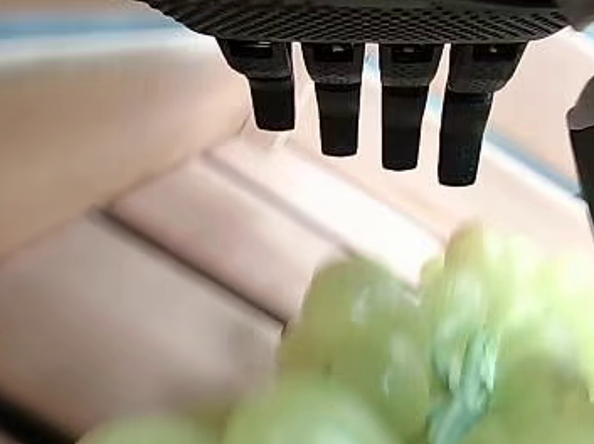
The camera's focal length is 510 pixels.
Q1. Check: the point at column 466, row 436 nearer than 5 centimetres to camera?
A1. no

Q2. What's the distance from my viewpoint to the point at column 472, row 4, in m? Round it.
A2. 0.06 metres

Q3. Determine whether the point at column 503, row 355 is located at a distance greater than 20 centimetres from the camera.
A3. no

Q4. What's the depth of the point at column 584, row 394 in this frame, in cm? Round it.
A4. 10 centimetres

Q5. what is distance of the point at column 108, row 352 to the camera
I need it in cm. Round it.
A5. 15 centimetres

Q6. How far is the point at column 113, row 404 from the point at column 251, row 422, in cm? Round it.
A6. 7 centimetres

